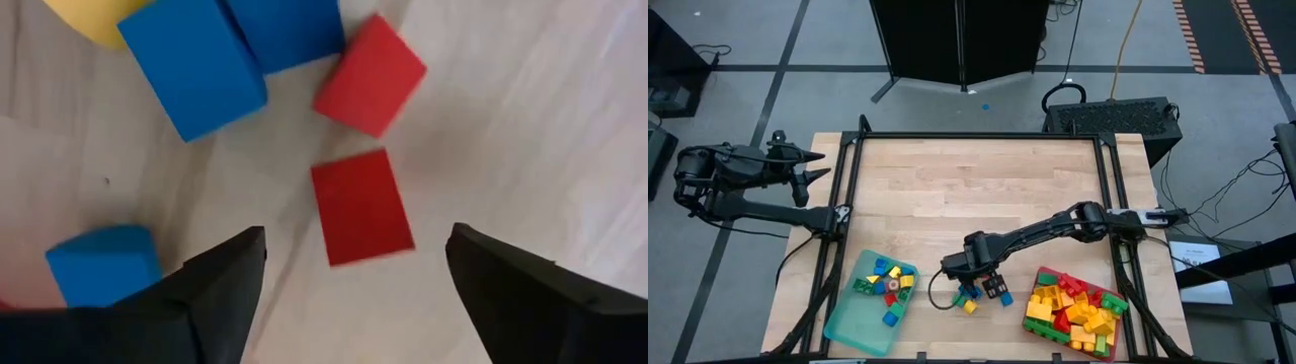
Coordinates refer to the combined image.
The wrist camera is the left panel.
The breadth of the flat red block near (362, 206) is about 3cm.
